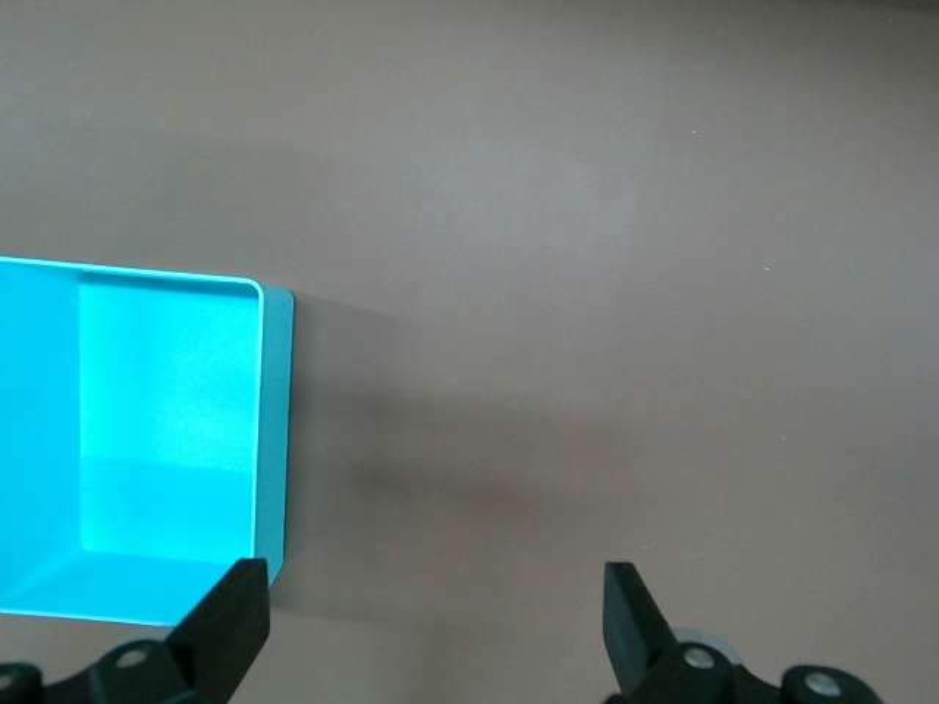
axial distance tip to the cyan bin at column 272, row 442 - 0.37m
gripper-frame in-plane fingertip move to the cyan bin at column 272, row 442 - 0.18m left and 0.05m down
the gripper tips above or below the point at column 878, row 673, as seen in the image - above
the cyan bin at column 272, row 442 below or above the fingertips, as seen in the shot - above
